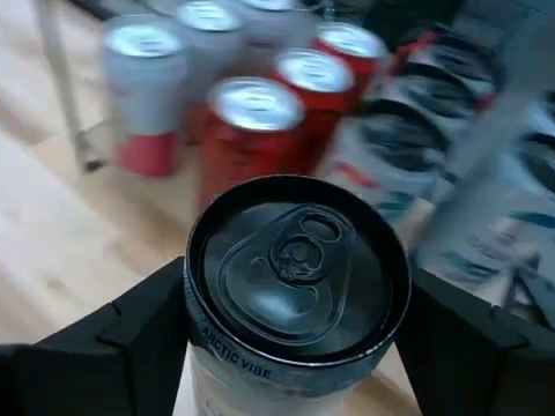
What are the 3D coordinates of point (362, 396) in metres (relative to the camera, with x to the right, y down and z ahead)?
(0.074, 0.166, 0.332)

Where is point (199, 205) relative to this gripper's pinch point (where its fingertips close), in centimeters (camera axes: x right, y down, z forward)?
(-7.0, -2.1, 20.1)

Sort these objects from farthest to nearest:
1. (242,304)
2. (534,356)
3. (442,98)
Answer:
(442,98)
(242,304)
(534,356)

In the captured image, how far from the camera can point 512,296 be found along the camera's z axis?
42.5 cm

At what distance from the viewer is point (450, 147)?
0.223 m

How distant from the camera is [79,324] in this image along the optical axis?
64 millimetres

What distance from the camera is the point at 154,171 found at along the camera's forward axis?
0.325 metres

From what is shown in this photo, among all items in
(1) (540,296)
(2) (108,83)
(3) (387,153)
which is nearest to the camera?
(3) (387,153)

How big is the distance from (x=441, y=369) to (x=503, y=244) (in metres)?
0.184

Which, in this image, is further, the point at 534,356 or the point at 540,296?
the point at 540,296

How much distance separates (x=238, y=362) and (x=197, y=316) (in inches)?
0.53

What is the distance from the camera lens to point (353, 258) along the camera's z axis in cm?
9.4

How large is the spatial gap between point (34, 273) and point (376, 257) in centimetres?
32.4

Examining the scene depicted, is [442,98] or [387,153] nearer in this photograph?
[387,153]

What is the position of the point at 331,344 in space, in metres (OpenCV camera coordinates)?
(0.011, 0.029, 0.081)

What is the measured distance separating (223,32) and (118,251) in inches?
8.59

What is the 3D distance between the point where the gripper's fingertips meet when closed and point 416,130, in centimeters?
14.5

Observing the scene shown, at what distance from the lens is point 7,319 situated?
287mm

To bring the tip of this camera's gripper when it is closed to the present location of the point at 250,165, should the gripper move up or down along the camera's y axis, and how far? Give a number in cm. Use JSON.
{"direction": "up", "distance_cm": 4.6}

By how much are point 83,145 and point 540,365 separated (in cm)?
38.6

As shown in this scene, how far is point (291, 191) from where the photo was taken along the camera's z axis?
0.335ft

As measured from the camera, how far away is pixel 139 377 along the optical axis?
6.5 centimetres

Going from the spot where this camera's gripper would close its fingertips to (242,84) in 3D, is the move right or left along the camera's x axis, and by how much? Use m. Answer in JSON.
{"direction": "left", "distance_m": 0.028}

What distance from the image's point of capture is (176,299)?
0.083 metres

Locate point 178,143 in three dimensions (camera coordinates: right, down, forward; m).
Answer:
(-0.085, -0.055, 0.317)

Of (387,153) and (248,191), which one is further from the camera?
(387,153)

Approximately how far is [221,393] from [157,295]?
0.127 ft
